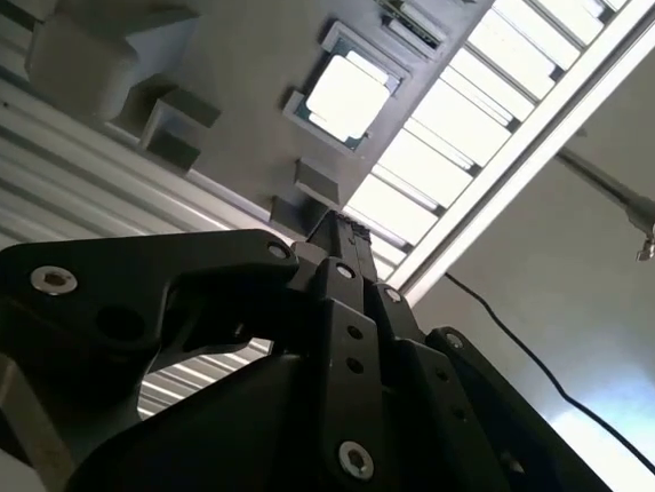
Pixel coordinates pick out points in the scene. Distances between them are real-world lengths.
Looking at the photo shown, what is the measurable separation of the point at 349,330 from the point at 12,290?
0.191ft

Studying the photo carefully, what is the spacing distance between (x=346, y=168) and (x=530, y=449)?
25.4cm

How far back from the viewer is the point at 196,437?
0.207 feet

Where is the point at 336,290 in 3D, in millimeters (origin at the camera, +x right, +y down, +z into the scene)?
(2, 10, 104)

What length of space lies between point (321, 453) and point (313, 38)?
269mm

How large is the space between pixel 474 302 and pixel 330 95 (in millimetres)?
1305

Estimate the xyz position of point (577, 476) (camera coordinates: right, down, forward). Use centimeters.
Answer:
(4.7, 4.3, 8.3)

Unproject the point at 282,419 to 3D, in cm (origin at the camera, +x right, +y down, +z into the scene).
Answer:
(-0.7, 2.9, 7.4)

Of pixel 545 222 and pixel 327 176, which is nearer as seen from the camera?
pixel 327 176

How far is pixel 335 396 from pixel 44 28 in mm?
158

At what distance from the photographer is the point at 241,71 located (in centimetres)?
28.8

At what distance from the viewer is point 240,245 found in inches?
3.94

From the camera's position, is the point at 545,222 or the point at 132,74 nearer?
the point at 132,74

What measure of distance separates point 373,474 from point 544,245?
1.46 metres

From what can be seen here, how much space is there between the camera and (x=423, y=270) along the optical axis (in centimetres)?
37.7

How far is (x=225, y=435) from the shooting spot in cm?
6.6

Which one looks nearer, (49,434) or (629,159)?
(49,434)

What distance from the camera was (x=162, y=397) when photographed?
0.45m

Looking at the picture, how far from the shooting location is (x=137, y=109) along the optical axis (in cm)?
30.0

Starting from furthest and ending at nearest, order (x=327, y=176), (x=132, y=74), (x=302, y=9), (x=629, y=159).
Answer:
(x=629, y=159) > (x=327, y=176) > (x=302, y=9) > (x=132, y=74)

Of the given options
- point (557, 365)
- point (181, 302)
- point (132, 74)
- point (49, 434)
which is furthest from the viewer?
point (557, 365)

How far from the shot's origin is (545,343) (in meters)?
1.57

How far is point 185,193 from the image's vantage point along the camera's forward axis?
1.110 feet
